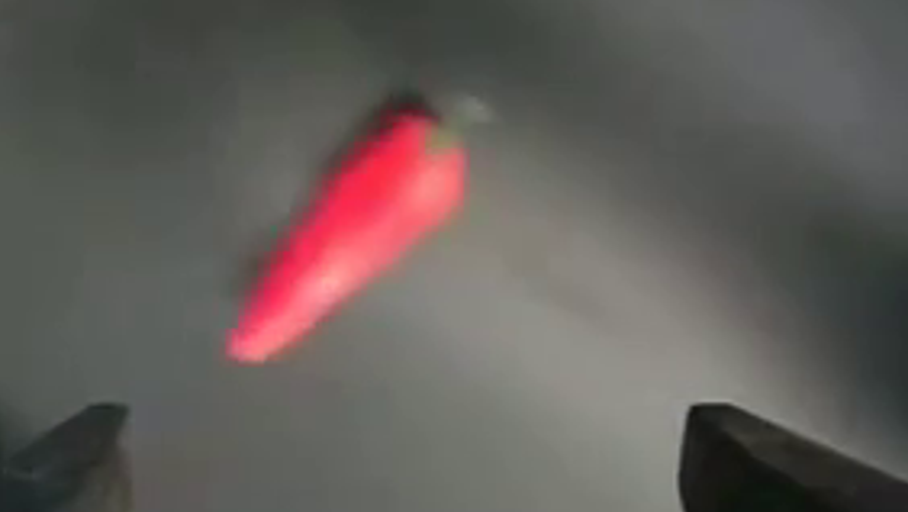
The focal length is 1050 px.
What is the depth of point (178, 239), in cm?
19.5
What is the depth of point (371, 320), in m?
0.203
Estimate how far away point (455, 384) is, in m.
0.208
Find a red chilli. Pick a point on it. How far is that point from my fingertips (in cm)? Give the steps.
Where the fingertips would meet: at (435, 460), depth ≈ 10.9 cm
Red chilli: at (387, 198), depth ≈ 18.0 cm
Forward = object depth − fingertip depth = 18.0 − 10.9 = 7.1 cm
Right of the fingertips ≈ -0.1 cm
Down from the fingertips ≈ -3.3 cm
Total distance = √(forward² + right² + down²) = √(7.1² + (-0.1)² + (-3.3)²) = 7.8 cm
